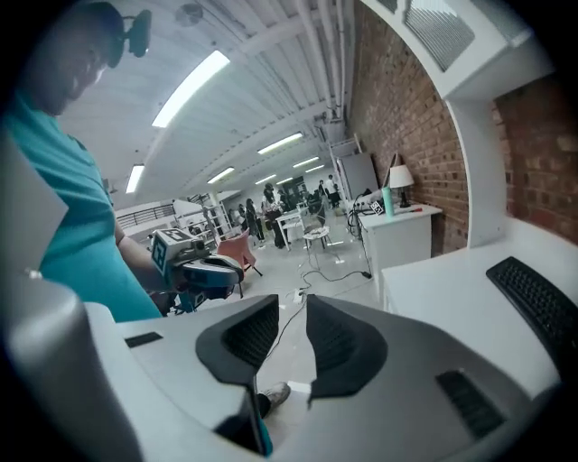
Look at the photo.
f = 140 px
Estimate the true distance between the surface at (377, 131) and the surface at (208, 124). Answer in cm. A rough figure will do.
272 centimeters
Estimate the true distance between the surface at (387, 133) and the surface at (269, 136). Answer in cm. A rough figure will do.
257 centimeters
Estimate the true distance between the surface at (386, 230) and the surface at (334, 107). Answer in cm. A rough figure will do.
259 centimeters
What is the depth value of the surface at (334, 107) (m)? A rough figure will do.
2.00 meters
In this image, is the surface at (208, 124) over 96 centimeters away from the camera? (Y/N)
Y
